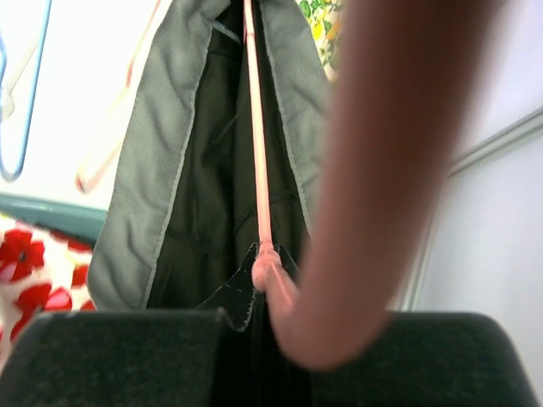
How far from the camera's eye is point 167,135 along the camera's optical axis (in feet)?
0.69

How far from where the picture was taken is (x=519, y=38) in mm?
490

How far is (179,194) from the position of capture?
209 mm

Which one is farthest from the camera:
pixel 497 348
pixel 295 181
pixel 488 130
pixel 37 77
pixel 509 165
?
pixel 488 130

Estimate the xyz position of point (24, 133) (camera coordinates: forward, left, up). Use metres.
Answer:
(0.499, 0.367, 0.104)

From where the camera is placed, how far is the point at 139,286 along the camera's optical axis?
7.63 inches

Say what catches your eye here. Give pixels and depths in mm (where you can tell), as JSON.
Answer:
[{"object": "skirt", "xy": [145, 194], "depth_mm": 202}, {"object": "thin pink hanger", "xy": [260, 162]}]

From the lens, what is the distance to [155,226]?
200mm

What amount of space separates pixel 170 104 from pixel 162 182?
1.94 inches

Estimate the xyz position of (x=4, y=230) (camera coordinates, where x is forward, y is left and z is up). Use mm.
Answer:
(360, 287, -29)

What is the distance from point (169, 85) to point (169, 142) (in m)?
0.04

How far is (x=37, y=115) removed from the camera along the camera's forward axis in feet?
1.68

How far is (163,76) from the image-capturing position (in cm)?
20.6

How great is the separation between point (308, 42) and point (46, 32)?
0.57 metres

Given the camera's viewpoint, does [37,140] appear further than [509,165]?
No

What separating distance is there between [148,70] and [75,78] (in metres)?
0.44

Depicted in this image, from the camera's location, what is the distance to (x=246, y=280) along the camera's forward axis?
99 mm

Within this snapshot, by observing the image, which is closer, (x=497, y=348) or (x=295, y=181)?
(x=497, y=348)
